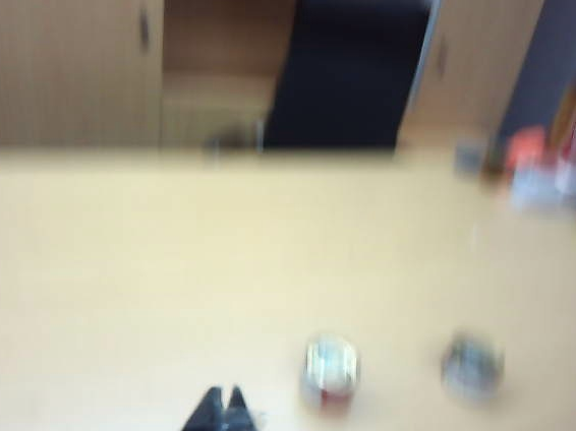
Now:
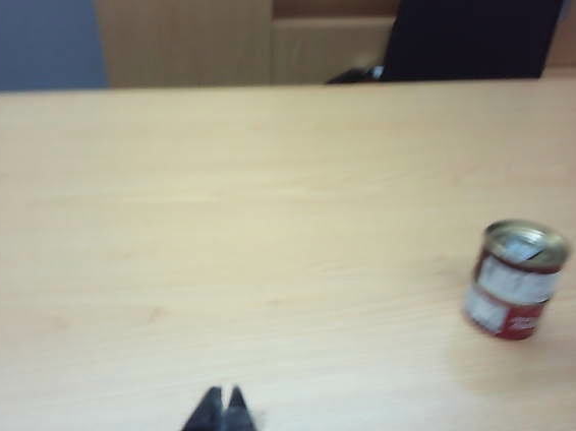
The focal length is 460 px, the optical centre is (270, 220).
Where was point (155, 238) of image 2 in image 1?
[32, 327]
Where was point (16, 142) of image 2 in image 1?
out of view
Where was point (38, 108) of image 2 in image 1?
out of view
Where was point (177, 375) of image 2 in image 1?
out of view
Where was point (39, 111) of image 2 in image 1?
out of view
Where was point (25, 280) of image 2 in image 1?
out of view
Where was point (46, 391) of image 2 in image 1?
out of view
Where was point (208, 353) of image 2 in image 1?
out of view
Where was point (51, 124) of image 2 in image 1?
out of view
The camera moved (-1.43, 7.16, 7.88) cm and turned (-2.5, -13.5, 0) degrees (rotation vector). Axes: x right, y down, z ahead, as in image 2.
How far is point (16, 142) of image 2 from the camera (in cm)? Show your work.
In image 1: out of view, so can't triangulate
Depth by eye ≈ 66.1 cm
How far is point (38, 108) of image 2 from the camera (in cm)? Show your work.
In image 1: out of view, so can't triangulate
Depth by eye ≈ 79.0 cm
